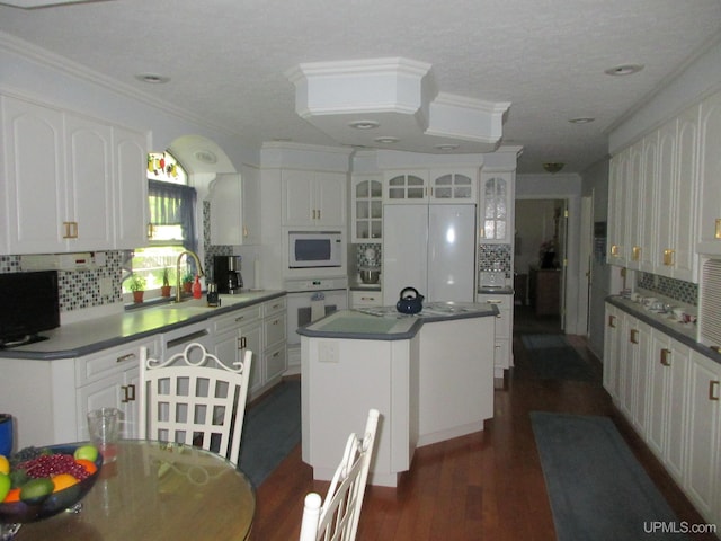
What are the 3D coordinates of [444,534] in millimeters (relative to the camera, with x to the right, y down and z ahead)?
(410, 1290, 2586)

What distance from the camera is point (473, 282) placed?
540 cm

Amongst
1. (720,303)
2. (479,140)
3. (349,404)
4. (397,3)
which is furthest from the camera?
(479,140)

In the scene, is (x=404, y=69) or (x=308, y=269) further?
(x=308, y=269)

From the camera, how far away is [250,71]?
3.03 meters

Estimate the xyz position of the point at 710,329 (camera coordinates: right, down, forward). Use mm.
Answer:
(1752, 296, 2652)

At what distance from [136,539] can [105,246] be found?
238cm

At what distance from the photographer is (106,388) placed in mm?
2777

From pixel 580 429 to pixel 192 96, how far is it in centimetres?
366

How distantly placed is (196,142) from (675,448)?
412 centimetres

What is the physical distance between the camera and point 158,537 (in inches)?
50.1

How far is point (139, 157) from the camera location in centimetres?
356

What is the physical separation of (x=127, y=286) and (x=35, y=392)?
1.61m

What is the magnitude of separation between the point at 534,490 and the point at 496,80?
2.43 meters

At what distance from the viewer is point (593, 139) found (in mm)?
4973

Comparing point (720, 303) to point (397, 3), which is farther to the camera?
point (720, 303)

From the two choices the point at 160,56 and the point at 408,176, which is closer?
the point at 160,56

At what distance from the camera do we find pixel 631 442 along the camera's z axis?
370cm

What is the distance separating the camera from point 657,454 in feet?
10.7

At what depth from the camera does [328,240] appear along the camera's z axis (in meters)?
5.62

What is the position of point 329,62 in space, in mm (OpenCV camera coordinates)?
(-169, -1137, 2896)

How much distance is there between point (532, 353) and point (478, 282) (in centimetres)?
149

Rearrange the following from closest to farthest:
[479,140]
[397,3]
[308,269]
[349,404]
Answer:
[397,3] < [349,404] < [479,140] < [308,269]
